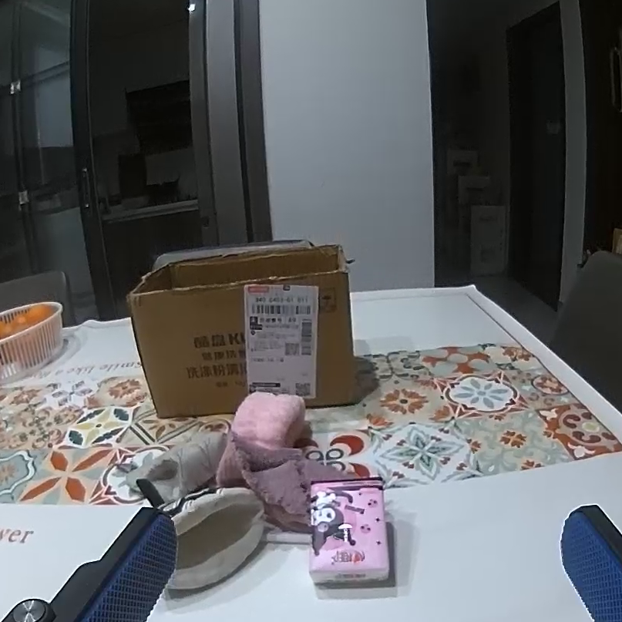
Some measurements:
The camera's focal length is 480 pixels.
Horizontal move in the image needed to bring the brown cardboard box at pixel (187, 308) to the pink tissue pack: right.
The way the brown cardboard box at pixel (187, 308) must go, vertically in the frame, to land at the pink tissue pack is down.
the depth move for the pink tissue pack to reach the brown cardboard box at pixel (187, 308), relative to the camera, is farther
